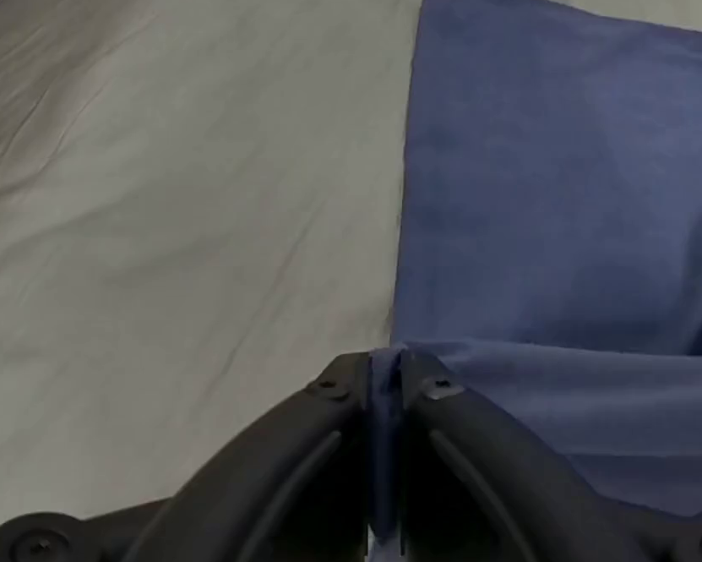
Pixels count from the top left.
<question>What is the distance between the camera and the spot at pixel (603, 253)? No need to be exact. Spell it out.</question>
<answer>two hundred thirty-one millimetres</answer>
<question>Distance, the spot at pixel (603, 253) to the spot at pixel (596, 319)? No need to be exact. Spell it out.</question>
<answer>forty millimetres</answer>
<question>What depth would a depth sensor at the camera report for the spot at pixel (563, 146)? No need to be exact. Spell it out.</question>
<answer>two hundred sixty-two millimetres</answer>
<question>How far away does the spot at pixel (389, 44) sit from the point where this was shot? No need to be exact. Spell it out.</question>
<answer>three hundred three millimetres</answer>
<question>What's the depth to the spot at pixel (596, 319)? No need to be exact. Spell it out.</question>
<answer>two hundred fifteen millimetres</answer>
